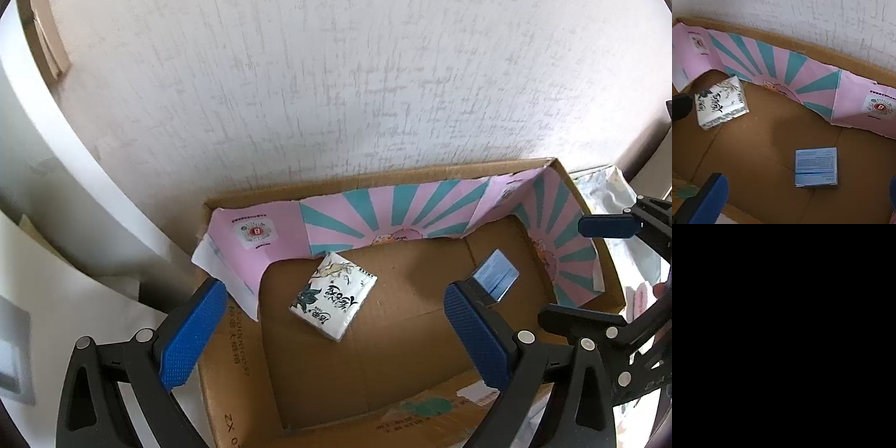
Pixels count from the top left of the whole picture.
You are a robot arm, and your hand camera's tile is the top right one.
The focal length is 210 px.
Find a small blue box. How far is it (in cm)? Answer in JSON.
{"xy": [816, 167], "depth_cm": 17.2}
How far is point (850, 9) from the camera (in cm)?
12.3
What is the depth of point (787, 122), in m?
0.228
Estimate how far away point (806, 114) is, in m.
0.229
